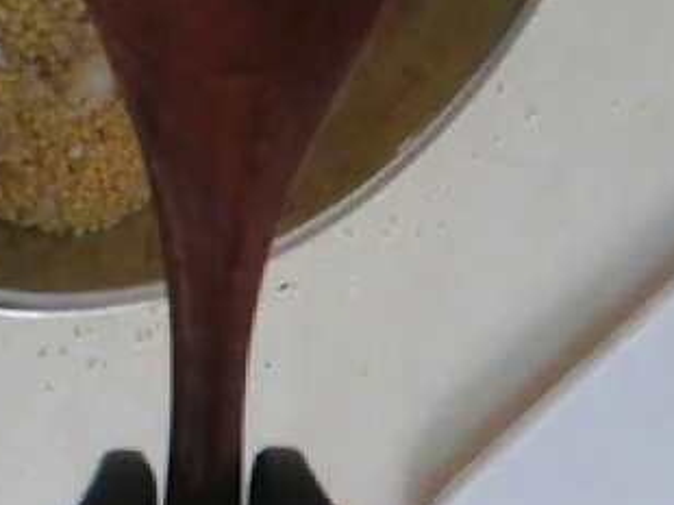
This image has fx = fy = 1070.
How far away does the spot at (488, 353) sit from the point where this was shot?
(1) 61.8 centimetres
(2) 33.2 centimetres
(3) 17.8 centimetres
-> 2
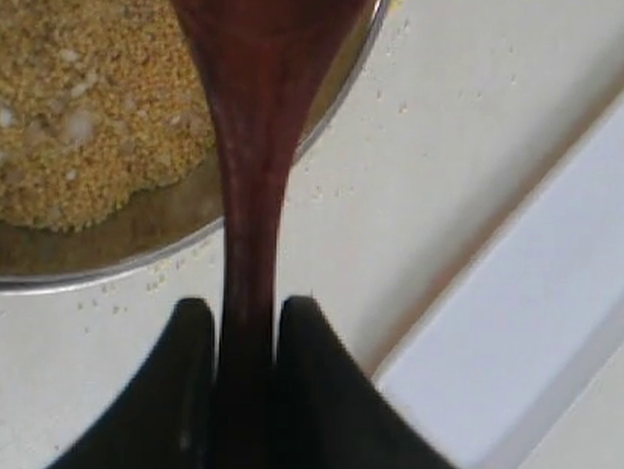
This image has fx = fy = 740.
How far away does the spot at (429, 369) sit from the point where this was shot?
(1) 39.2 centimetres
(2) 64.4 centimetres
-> 1
